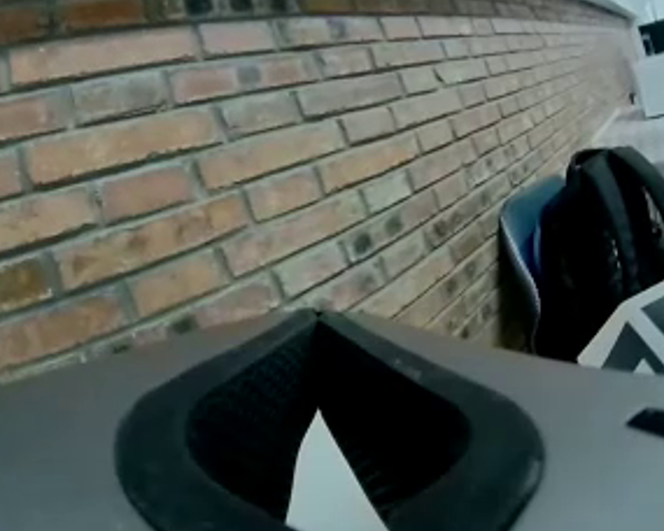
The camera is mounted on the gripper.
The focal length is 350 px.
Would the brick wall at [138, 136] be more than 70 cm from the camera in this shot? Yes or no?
no

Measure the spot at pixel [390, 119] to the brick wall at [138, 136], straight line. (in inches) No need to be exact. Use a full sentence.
A straight line from the spot at pixel [390, 119] to the brick wall at [138, 136] would be 17 in long.

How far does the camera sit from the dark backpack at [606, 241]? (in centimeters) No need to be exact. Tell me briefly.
The depth of the dark backpack at [606, 241] is 59 cm.

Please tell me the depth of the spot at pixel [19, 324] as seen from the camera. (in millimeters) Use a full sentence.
The spot at pixel [19, 324] appears at a camera distance of 317 mm.

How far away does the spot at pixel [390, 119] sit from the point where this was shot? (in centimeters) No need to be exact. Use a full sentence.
In this image, the depth of the spot at pixel [390, 119] is roughly 59 cm.

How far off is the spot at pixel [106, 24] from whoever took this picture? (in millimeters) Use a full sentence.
The spot at pixel [106, 24] lies at roughly 305 mm from the camera.

